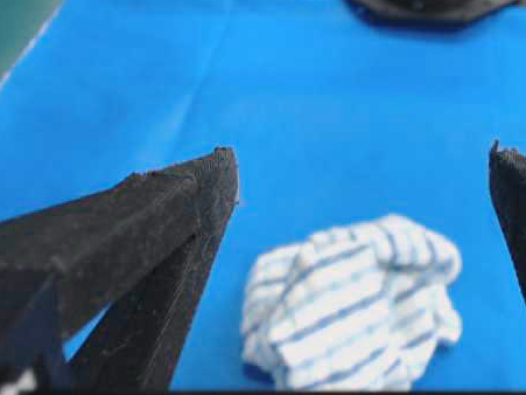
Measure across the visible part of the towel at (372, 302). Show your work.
Physical size ≈ 12.7 cm
Edge pixels: (244, 302), (451, 302)
Size in pixels = 451 - 244 = 207 px
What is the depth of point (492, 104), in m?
0.651
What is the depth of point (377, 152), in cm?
59.1
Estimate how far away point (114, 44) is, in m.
0.698
